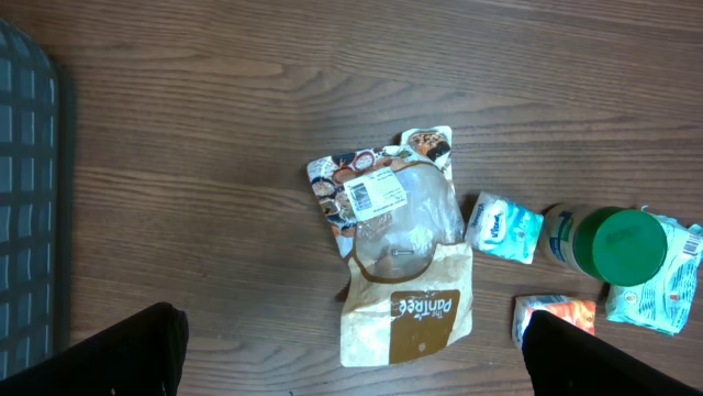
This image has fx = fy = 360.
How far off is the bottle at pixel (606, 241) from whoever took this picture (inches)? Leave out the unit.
11.6

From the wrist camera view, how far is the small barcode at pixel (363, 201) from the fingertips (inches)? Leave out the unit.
8.8

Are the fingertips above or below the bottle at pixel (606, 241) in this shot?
below

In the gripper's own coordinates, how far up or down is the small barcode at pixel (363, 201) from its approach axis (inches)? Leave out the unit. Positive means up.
-2.7

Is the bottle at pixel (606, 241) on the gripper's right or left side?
right

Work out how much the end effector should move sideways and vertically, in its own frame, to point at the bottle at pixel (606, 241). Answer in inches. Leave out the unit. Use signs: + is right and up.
[8.3, -3.5]

